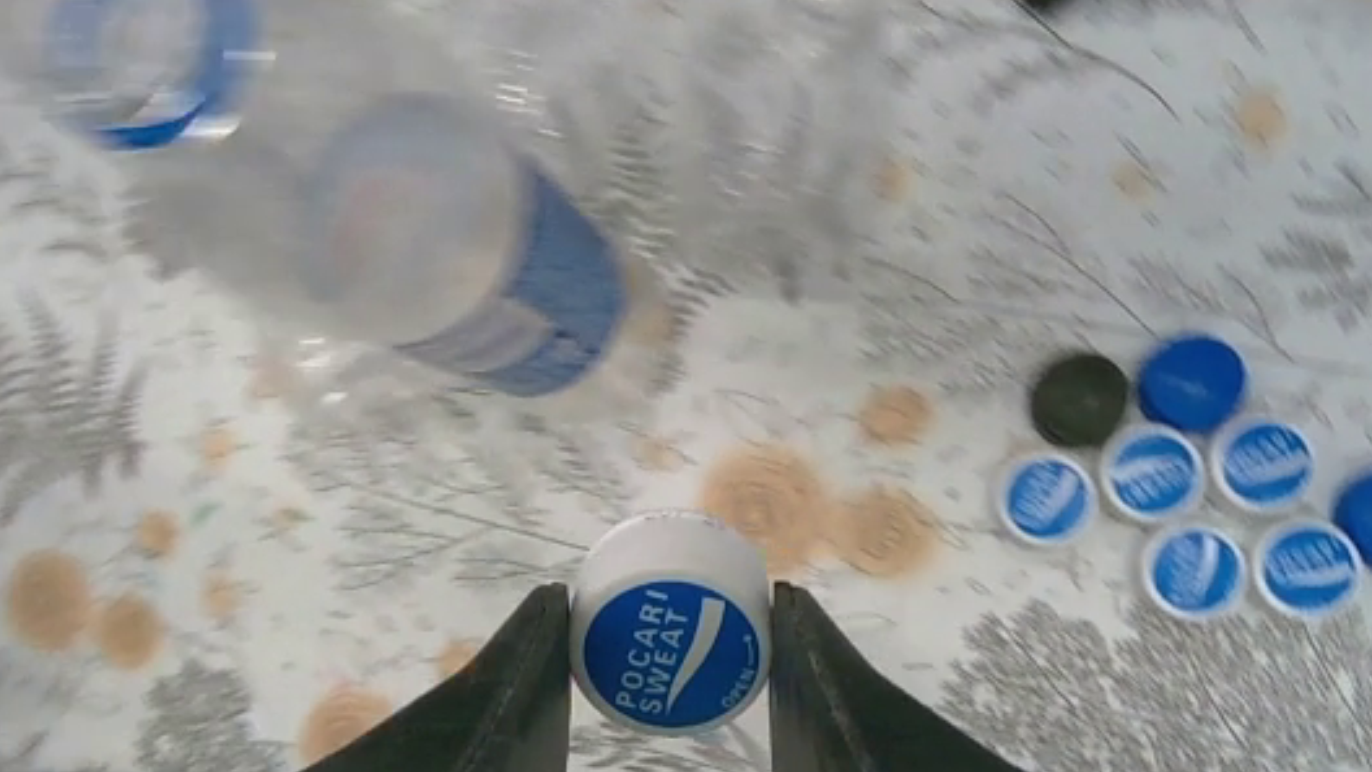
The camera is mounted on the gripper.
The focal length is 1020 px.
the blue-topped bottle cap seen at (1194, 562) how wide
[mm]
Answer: 28 millimeters
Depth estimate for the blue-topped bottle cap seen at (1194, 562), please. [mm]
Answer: 300 millimeters
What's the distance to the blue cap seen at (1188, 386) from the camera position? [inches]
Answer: 12.1 inches
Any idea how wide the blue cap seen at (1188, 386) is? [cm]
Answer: 2.9 centimeters
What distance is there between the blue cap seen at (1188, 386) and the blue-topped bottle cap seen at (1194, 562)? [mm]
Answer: 53 millimeters
